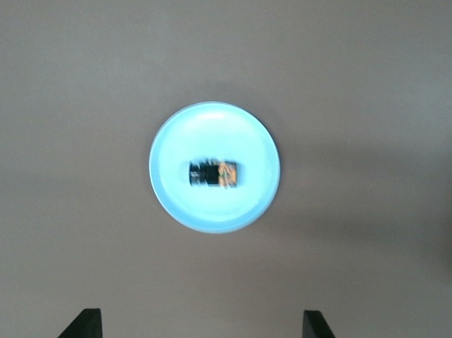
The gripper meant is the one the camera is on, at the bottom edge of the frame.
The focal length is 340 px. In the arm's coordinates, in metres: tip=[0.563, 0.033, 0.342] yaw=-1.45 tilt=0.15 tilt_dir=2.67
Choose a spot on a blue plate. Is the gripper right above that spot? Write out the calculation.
Blue plate: at (206, 130)
Spot straight below the gripper: (236, 192)
Error right in the image ≈ -0.041 m
Error up in the image ≈ 0.090 m
Image right, in the arm's axes = (cos(yaw), sin(yaw)) = (cos(-1.45), sin(-1.45)) = (0.121, -0.993)
Image up, in the arm's axes = (-sin(yaw), cos(yaw)) = (0.993, 0.121)
Move = error right × image right + error up × image up = -0.041 × (0.121, -0.993) + 0.090 × (0.993, 0.121) = (0.084, 0.052) m
Target = tip + move = (0.563, 0.033) + (0.084, 0.052) = (0.647, 0.085) m
Length of the move = √(0.084² + 0.052²) = 0.099 m
Lined up (within 0.02 m)? 0.099 ≥ 0.02, so no
